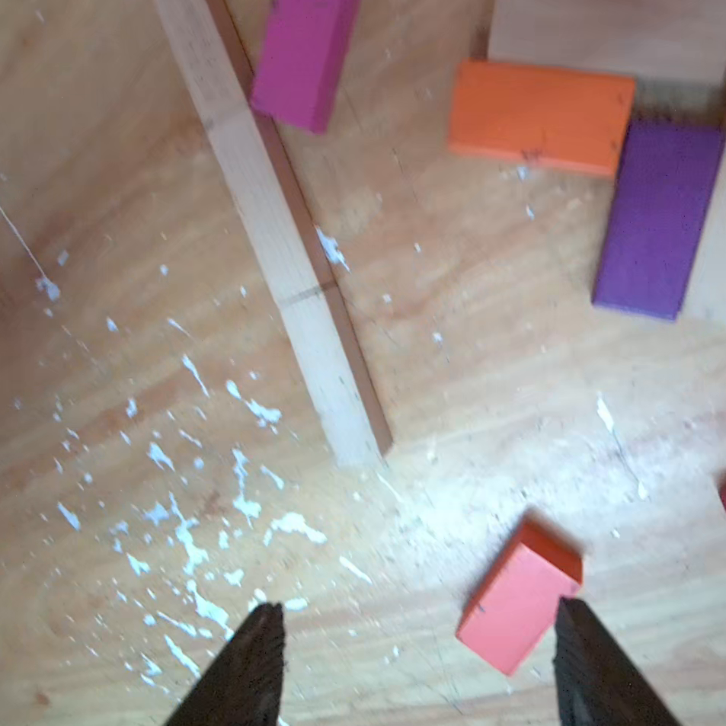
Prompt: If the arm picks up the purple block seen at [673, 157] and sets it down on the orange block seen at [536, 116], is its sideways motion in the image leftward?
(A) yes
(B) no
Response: (A)

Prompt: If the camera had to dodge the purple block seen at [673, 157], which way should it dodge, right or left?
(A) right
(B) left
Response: (B)

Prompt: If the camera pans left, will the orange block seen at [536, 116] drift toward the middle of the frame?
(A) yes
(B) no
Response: (B)

